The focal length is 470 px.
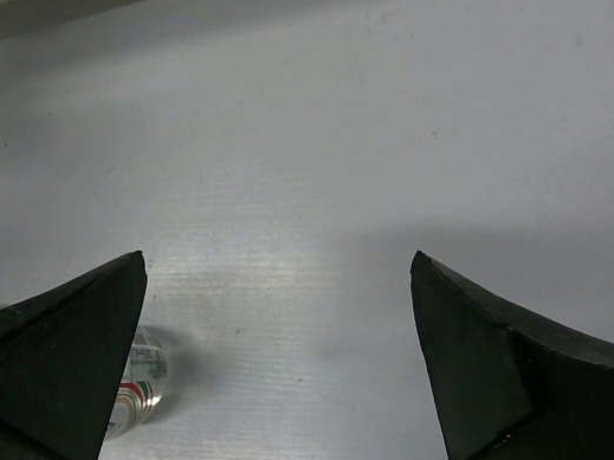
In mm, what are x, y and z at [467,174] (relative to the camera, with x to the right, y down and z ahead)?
(90, -31, 261)

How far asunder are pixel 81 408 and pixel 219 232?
0.19 m

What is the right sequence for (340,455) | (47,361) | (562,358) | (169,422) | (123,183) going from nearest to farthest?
1. (562,358)
2. (47,361)
3. (340,455)
4. (169,422)
5. (123,183)

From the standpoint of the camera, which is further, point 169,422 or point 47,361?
point 169,422

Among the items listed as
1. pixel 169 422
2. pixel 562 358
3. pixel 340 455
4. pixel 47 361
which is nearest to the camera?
pixel 562 358

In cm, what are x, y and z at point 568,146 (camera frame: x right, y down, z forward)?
(14.1, -4.6, 25.2)

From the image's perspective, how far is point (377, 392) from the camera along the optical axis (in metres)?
0.24

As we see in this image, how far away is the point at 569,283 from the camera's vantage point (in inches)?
9.28

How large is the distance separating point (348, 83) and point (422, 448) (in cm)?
21.2

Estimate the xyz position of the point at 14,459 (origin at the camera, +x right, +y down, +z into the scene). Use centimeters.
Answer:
(-5.3, 4.1, 8.3)

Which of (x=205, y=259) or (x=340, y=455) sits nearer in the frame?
(x=340, y=455)

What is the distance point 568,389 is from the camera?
65 mm

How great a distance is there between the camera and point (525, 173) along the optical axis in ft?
0.83

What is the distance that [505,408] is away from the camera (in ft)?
0.28

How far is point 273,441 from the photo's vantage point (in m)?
0.25

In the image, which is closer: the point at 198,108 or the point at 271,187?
the point at 271,187

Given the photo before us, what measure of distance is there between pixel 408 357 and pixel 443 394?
5.06 inches

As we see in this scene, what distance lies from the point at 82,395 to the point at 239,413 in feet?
0.54

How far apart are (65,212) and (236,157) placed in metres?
0.13

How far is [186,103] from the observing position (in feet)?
1.05

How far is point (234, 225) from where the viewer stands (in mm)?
288

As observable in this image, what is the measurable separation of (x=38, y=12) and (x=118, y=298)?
0.37 metres

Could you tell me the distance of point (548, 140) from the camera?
255 mm
